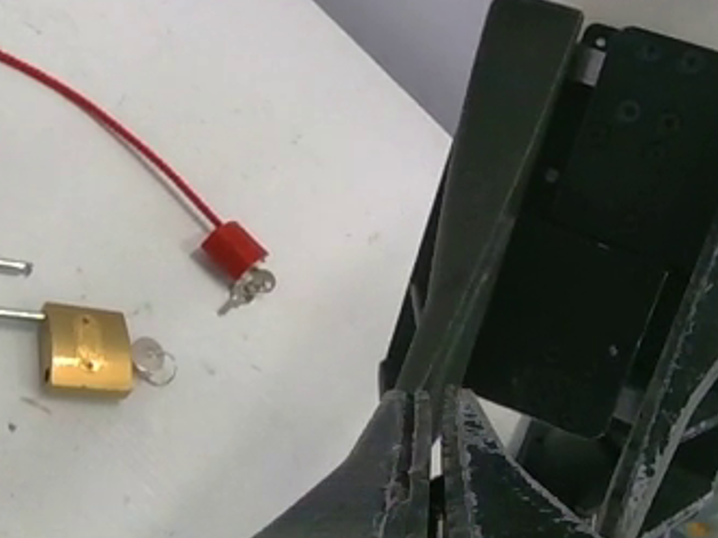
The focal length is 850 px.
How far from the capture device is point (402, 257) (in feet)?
2.102

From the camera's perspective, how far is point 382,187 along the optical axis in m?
0.677

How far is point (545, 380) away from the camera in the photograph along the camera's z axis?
0.696 ft

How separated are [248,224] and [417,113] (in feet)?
0.900

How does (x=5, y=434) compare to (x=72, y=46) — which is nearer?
(x=5, y=434)

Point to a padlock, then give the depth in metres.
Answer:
(90,352), 0.420 metres

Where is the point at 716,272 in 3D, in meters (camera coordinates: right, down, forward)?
(0.074, 0.001, 0.170)

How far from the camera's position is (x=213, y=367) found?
479 mm

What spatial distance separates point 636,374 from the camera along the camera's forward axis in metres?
0.205

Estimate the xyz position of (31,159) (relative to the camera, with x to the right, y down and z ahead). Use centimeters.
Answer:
(-18.1, -6.0, 49.2)

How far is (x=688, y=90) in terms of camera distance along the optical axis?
192 millimetres

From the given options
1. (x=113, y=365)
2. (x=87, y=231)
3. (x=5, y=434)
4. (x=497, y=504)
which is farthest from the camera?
(x=87, y=231)

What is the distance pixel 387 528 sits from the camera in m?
0.085

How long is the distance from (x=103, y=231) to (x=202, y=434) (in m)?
0.130

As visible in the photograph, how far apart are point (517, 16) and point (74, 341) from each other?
0.297 metres

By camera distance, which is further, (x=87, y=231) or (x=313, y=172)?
(x=313, y=172)

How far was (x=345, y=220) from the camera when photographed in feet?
2.049

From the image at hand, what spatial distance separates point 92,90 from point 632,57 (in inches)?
16.84
